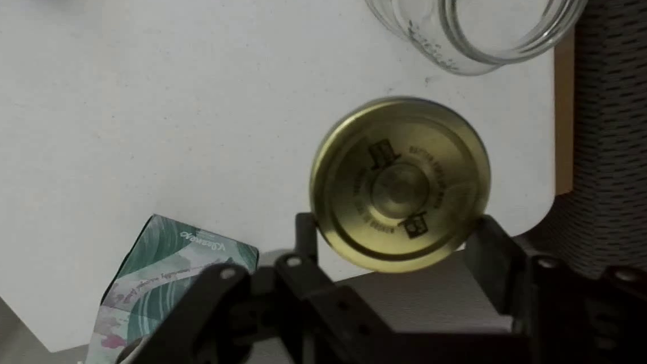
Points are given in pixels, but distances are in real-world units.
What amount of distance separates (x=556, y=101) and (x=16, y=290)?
602 millimetres

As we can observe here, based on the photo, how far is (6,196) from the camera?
39.9cm

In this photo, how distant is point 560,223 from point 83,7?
0.611m

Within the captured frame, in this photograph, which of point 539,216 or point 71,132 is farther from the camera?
point 539,216

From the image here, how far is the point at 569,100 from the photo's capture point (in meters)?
0.429

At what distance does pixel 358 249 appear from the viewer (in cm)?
16.1

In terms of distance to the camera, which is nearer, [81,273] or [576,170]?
[81,273]

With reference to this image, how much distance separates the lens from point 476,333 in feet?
0.313

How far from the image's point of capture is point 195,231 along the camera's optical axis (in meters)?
0.421

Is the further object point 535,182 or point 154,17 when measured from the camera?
point 535,182

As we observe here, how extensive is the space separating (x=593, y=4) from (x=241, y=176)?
15.13 inches

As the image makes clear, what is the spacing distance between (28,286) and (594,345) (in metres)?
0.532

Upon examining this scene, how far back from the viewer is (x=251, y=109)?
1.220 feet

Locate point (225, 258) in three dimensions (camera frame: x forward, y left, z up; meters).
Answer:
(0.403, 0.096, -0.074)

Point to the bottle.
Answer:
(467, 29)

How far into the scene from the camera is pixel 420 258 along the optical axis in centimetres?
16.2

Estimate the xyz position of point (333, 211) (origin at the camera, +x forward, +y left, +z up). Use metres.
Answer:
(0.157, -0.004, -0.011)

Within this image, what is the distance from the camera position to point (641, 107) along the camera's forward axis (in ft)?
1.466
